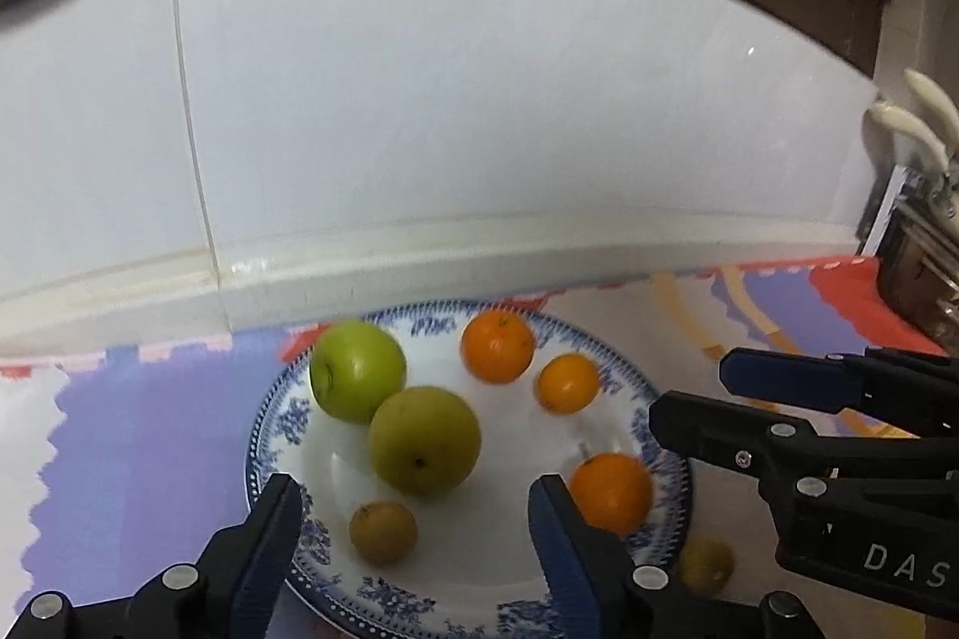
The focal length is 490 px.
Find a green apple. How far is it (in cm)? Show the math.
Pixel: (358, 370)
Opposite edges: (319, 406), (388, 332)
Size in pixels = sqrt((388 - 319)^2 + (406 - 332)^2) = 101 px
Real size: about 4.9 cm
Distance from the camera = focal length * real size / size in pixels = 490 * 4.9 / 101 = 23.8 cm
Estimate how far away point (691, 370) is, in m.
0.286
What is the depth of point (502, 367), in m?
0.258
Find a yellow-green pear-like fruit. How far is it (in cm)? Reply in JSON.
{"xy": [426, 438], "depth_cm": 19.1}
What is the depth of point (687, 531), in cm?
18.5
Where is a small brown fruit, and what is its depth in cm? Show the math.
Pixel: (384, 532)
Opposite edges: (348, 533), (418, 533)
Size in pixels = 418 - 348 = 70 px
Real size: about 2.8 cm
Distance from the camera = focal length * real size / size in pixels = 490 * 2.8 / 70 = 19.6 cm
